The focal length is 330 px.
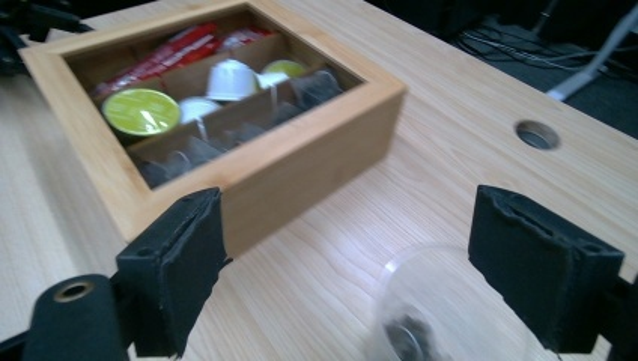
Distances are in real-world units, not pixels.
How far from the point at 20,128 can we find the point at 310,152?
0.32m

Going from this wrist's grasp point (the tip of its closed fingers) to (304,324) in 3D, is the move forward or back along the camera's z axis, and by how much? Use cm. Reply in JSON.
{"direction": "forward", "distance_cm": 11.7}

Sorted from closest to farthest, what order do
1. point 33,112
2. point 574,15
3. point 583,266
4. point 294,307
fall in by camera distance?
point 583,266 → point 294,307 → point 33,112 → point 574,15

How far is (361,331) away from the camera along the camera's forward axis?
9.03 inches

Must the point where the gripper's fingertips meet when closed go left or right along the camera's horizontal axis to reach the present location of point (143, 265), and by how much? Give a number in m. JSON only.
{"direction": "left", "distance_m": 0.041}

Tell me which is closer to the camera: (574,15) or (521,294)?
(521,294)

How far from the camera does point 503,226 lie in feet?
0.27

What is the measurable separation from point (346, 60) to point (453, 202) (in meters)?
0.16

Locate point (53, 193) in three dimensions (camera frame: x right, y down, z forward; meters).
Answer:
(-0.234, 0.011, 0.286)

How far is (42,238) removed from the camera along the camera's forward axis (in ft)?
0.85

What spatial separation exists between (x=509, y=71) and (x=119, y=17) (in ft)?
5.57

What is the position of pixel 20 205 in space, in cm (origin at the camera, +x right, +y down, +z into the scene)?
(-25.5, 2.1, 27.8)

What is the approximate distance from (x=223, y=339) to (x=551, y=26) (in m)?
2.21

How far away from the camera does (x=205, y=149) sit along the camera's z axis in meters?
0.23

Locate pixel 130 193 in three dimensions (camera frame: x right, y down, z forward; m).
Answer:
(-0.110, 0.008, 0.191)

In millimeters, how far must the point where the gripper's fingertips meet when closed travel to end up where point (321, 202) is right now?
183

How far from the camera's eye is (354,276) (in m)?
0.25

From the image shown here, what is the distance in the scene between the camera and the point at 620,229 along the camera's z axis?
0.29 m

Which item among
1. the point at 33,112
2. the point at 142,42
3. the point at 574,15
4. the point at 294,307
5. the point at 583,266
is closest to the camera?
the point at 583,266

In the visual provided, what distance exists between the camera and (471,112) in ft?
1.27

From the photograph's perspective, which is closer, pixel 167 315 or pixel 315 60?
pixel 167 315

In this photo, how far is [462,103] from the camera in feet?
1.31

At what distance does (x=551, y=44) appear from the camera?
177.8cm

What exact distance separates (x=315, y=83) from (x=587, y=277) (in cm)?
25.1

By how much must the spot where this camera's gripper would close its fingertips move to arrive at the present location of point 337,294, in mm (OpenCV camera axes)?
(6, 79, 132)

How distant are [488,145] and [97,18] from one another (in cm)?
56.5

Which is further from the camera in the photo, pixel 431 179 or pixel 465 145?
pixel 465 145
